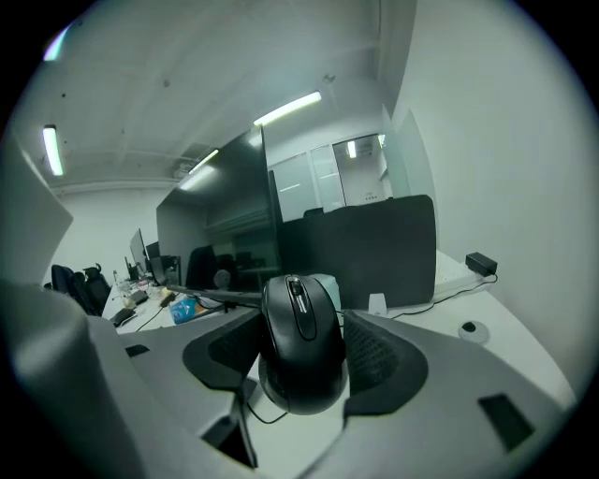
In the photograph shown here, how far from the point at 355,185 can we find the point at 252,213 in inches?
147.12

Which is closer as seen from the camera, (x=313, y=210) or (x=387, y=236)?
(x=387, y=236)

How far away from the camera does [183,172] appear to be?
3.928 m

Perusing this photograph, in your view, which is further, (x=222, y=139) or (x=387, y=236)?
(x=222, y=139)

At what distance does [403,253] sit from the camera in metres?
0.286

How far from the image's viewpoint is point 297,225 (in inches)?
13.68

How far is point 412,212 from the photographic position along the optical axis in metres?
0.266

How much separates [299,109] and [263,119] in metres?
1.447

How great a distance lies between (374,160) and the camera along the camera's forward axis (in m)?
3.126

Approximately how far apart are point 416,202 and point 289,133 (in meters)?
4.339

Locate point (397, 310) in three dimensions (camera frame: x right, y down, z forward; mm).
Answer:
(236, 172, 292)

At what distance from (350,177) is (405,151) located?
1522mm

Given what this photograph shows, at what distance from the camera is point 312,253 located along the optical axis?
1.132 feet

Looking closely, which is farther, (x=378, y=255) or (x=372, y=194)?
(x=372, y=194)

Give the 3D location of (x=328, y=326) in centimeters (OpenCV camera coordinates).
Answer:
(1.9, 6.1, 9.1)

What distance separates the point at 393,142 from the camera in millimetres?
2372

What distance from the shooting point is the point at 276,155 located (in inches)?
145.49
